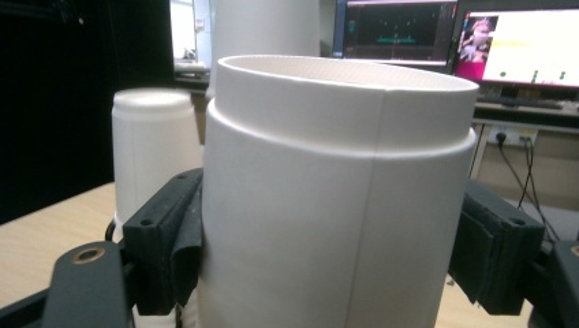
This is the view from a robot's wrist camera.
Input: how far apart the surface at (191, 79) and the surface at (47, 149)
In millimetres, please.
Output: Roughly 689 mm in a straight line.
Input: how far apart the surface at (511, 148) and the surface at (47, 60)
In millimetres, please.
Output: Roughly 2029 mm in a straight line.
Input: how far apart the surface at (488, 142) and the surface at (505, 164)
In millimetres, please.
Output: Roughly 131 mm in a straight line.
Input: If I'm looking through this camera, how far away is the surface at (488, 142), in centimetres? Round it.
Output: About 137 cm.
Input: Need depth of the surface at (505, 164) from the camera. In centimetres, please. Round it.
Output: About 137 cm.
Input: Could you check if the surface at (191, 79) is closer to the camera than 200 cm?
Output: yep
